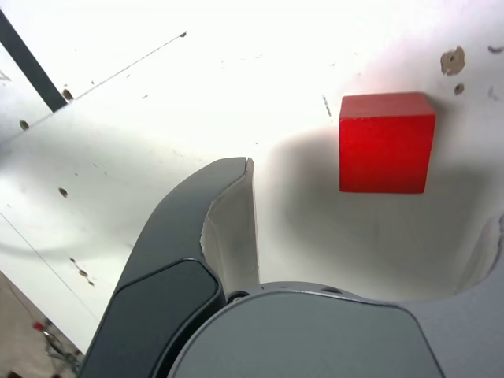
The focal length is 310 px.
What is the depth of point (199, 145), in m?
0.22
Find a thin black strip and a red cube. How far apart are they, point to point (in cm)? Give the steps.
Thin black strip: at (30, 61), depth ~ 22.5 cm
Red cube: at (386, 142), depth ~ 14.1 cm
Gap across the image ~ 23.6 cm
Depth gap = 22.5 - 14.1 = 8.4 cm
Straight-line distance = sqrt(gap across the image**2 + depth gap**2) = sqrt(23.6**2 + 8.4**2) = 25.1 cm
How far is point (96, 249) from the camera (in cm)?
32.5
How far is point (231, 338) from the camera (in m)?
0.06
